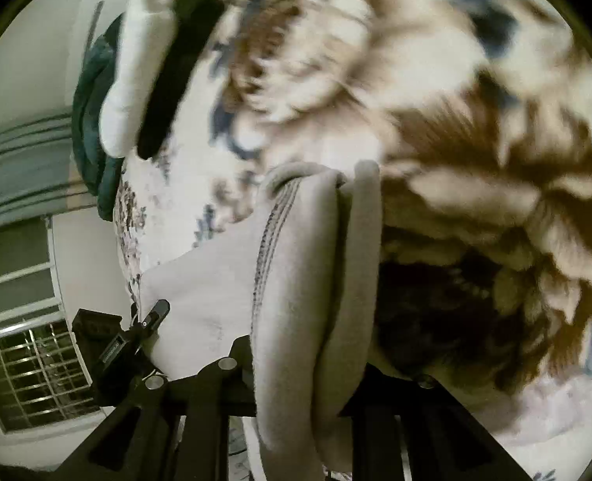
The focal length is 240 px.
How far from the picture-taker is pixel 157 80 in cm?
27.2

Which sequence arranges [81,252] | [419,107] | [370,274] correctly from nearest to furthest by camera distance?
[370,274] → [419,107] → [81,252]

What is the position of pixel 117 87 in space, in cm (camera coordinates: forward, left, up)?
(23.7, 27.0, 24.3)

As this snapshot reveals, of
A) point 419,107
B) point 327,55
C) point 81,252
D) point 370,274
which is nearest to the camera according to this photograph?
point 370,274

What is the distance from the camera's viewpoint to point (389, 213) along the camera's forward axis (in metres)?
0.11

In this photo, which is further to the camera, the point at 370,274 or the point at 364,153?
the point at 364,153

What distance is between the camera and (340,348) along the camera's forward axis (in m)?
0.06

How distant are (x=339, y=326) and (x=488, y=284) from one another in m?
0.08

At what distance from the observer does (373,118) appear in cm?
10.8

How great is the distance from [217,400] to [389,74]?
156mm

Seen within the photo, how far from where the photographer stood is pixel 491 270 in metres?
0.08

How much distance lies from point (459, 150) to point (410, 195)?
0.03 m

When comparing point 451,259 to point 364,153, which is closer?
point 451,259

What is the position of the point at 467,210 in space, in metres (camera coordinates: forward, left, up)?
(0.085, -0.074, 0.014)

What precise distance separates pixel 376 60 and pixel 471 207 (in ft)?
0.29

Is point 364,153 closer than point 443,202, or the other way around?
point 443,202

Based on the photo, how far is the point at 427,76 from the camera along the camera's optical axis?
0.08m

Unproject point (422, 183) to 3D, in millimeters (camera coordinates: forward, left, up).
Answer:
(98, -58, 27)

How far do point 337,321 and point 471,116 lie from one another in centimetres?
10.2

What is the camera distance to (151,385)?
6.3 centimetres

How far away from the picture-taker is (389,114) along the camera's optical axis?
10.2 centimetres

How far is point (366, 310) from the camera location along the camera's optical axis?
0.06m
